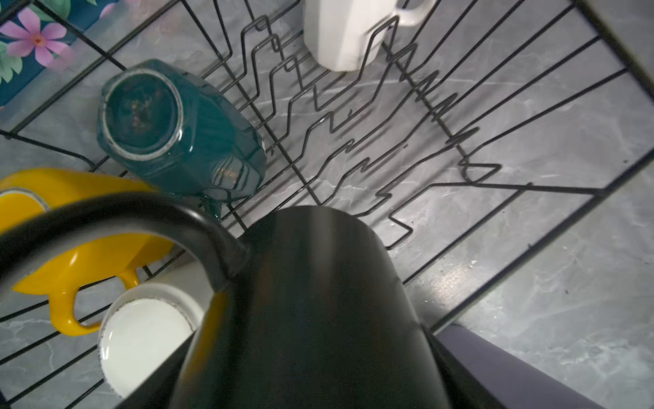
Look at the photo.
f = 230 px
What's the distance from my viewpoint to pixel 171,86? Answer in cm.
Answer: approximately 12.3 cm
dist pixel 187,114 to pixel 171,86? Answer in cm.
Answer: approximately 1.5 cm
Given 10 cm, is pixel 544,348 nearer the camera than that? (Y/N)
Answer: N
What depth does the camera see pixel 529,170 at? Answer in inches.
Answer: approximately 10.0 in
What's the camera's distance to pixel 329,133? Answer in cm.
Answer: approximately 25.5 cm
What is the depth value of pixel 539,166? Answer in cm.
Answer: approximately 25.4 cm
